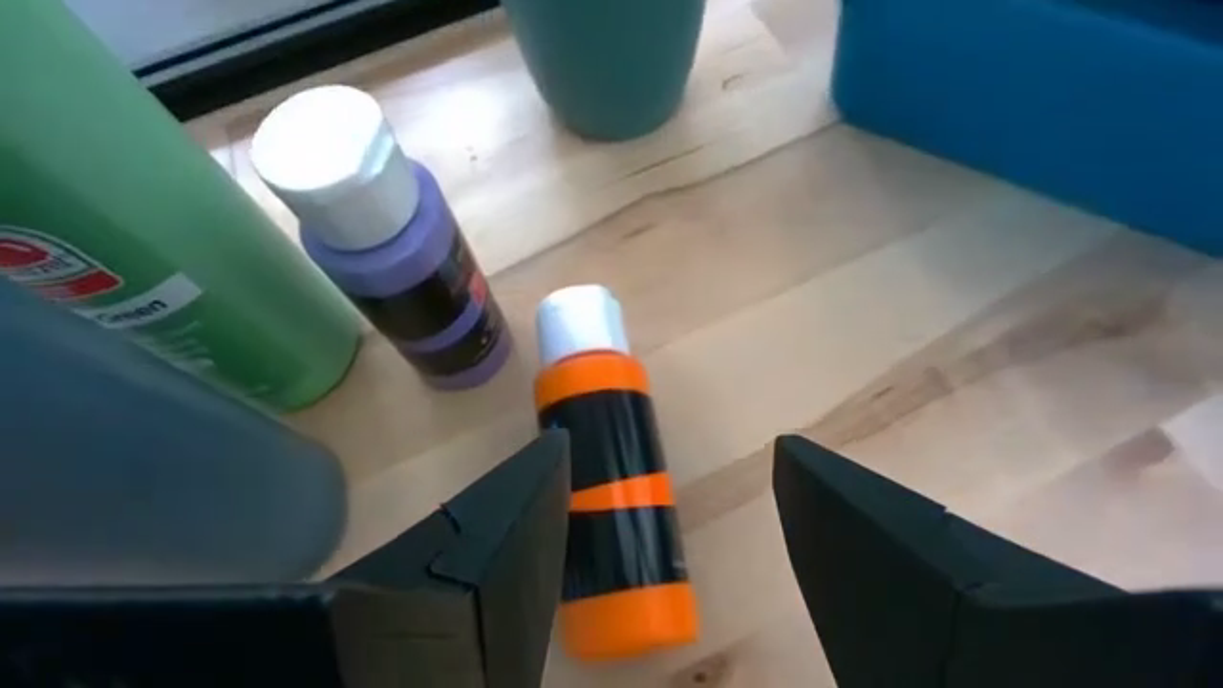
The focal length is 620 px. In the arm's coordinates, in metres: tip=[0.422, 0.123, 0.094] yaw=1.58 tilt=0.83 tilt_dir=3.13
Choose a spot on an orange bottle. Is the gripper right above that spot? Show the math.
Orange bottle: at (612, 501)
Going straight down, the gripper lands at: (655, 517)
Gap right in the image ≈ -0.011 m
Gap up in the image ≈ 0.004 m
Image right, in the arm's axes = (cos(yaw), sin(yaw)) = (cos(1.58), sin(1.58)) = (-0.009, 1.000)
Image up, in the arm's axes = (-sin(yaw), cos(yaw)) = (-1.000, -0.009)
Move = gap right × image right + gap up × image up = -0.011 × (-0.009, 1.000) + 0.004 × (-1.000, -0.009) = (-0.004, -0.011) m
Target = tip + move = (0.422, 0.123) + (-0.004, -0.011) = (0.418, 0.112) m
Length of the move = √((-0.004)² + (-0.011)²) = 0.012 m
Lined up (within 0.02 m)? 0.012 < 0.02, so yes
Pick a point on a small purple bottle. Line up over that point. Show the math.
Small purple bottle: at (392, 237)
Going straight down, the gripper lands at: (655, 517)
Gap right in the image ≈ -0.059 m
Gap up in the image ≈ 0.051 m
Image right, in the arm's axes = (cos(yaw), sin(yaw)) = (cos(1.58), sin(1.58)) = (-0.009, 1.000)
Image up, in the arm's axes = (-sin(yaw), cos(yaw)) = (-1.000, -0.009)
Move = gap right × image right + gap up × image up = -0.059 × (-0.009, 1.000) + 0.051 × (-1.000, -0.009) = (-0.050, -0.059) m
Target = tip + move = (0.422, 0.123) + (-0.050, -0.059) = (0.372, 0.064) m
Length of the move = √((-0.050)² + (-0.059)²) = 0.077 m
Lined up already (within 0.02 m)? 0.077 ≥ 0.02, so no
